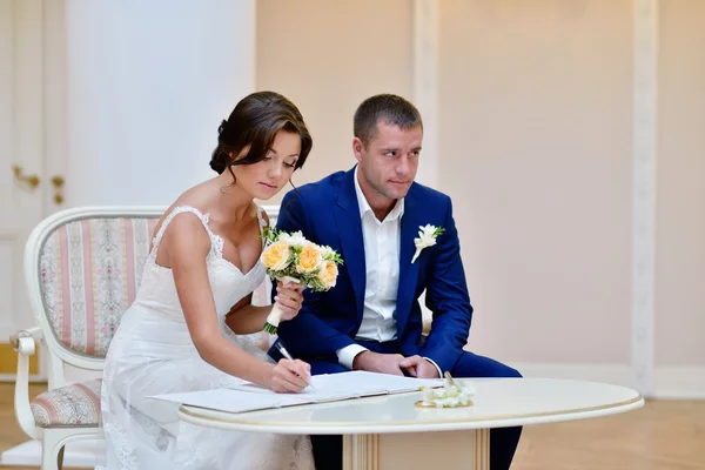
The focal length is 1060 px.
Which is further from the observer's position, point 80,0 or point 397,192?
point 80,0

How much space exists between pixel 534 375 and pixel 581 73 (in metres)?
1.98

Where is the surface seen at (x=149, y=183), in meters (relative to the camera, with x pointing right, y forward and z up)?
(-0.86, 4.52, 0.22)

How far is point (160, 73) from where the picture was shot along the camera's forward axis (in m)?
4.54

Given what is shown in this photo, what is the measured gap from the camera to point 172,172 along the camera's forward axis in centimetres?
454

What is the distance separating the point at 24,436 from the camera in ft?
17.5

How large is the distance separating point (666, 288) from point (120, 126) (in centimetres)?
394

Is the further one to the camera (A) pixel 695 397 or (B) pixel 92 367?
(A) pixel 695 397

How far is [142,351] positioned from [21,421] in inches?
18.5

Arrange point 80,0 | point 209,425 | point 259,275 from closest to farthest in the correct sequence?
point 209,425 → point 259,275 → point 80,0

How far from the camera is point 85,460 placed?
430 cm

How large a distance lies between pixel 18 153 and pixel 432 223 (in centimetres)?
436

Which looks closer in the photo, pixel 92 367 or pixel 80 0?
pixel 92 367

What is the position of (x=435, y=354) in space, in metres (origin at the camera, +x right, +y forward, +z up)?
(0.26, 3.31, -0.37)

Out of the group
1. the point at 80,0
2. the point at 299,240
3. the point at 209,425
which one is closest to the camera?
the point at 209,425

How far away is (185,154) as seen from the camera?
15.0 ft

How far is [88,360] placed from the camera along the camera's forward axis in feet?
12.3

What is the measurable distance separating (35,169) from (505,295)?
128 inches

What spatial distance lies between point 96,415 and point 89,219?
918 millimetres

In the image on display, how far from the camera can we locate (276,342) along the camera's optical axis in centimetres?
345

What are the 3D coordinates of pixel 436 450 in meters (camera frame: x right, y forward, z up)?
(0.19, 2.44, -0.50)

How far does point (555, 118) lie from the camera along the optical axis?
689 centimetres

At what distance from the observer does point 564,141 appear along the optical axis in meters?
6.90
